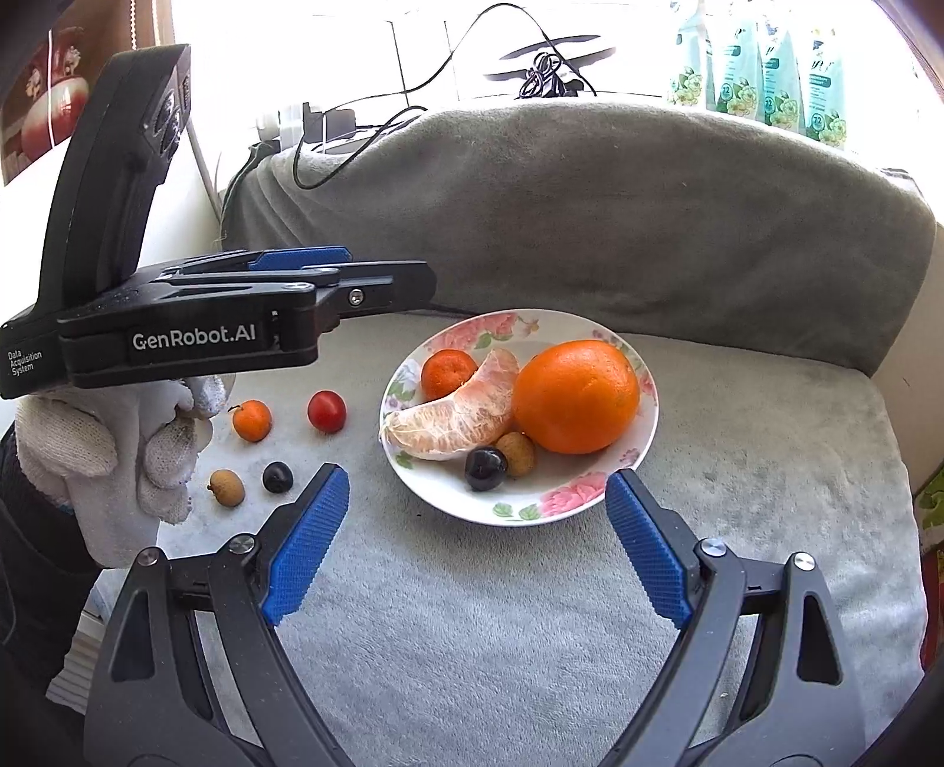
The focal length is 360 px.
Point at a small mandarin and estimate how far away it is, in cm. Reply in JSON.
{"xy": [449, 371], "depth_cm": 23.7}
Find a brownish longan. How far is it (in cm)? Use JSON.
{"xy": [517, 454], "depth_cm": 20.3}
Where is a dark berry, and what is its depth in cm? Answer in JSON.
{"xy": [484, 468], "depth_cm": 18.8}
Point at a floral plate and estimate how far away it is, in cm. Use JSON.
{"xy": [590, 502], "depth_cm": 16.4}
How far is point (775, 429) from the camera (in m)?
0.195
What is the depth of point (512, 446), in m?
0.204
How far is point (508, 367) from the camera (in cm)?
25.2
